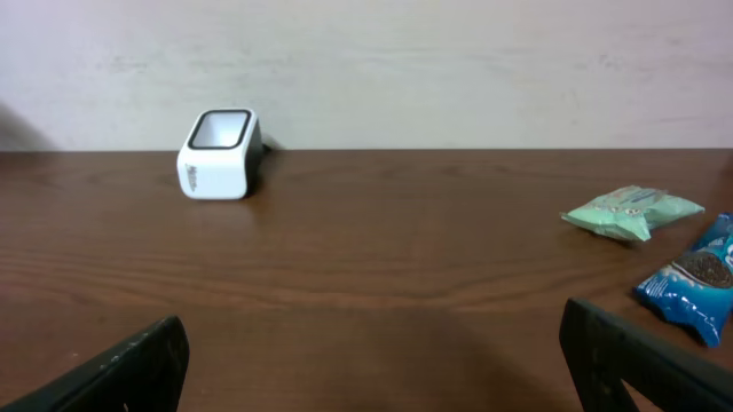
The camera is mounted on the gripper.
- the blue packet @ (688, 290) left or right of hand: Right
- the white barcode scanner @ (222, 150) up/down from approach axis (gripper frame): 0.056 m down
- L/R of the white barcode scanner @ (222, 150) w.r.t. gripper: Left
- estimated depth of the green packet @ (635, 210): 0.369 m
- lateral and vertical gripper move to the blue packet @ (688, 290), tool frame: 0.255 m right, 0.110 m down
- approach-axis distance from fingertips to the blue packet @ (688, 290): 0.165 m
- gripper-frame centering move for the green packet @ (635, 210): 0.271 m right, 0.087 m down
